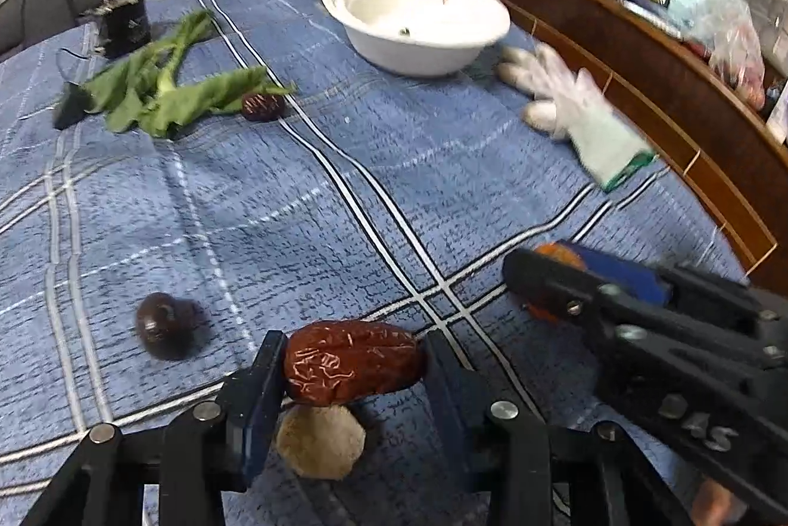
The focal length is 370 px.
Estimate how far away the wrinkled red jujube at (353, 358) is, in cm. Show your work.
Real span ≈ 2.6 cm
Edges: (350, 319), (357, 401)
Apparent span = √((357 − 350)² + (401 − 319)²) = 82 px
Distance = focal length × real span / apparent span = 370 × 2.6 / 82 = 11.7 cm
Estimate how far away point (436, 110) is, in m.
0.23
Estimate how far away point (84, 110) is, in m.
0.21
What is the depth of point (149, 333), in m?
0.12
